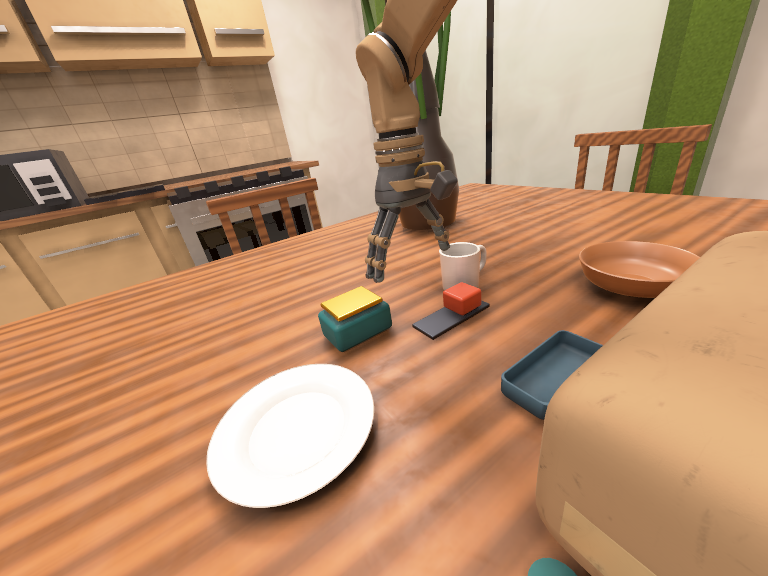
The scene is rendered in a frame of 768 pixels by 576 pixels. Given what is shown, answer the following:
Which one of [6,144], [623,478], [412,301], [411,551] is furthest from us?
[6,144]

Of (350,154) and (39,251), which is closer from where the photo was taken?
(39,251)

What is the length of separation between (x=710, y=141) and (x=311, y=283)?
171.7cm

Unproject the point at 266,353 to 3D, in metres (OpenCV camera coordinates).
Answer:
(-0.188, 0.105, 0.497)

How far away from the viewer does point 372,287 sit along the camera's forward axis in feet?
2.141

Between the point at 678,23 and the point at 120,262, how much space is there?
317.1 centimetres

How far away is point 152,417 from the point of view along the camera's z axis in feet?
1.333

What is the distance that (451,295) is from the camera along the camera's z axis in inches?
19.62

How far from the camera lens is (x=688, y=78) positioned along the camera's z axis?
49.27 inches

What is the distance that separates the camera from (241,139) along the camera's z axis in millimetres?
2711

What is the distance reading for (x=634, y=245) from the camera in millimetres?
553

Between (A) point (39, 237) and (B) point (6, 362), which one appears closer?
(B) point (6, 362)

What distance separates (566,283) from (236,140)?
2.958 meters

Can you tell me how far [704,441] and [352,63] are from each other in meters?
3.779

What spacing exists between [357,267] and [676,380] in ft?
2.177

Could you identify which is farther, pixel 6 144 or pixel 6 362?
pixel 6 144

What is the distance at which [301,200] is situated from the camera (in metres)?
2.300

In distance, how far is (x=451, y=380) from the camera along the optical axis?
0.390m

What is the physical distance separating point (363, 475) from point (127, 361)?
1.592 ft

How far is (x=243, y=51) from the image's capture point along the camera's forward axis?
2.318 meters

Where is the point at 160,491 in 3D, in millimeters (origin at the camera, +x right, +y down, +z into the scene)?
(-225, 205, 313)

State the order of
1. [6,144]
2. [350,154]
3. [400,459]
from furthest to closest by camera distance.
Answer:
1. [350,154]
2. [6,144]
3. [400,459]

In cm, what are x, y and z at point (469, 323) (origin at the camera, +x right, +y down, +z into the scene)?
(13.5, 5.6, 49.1)
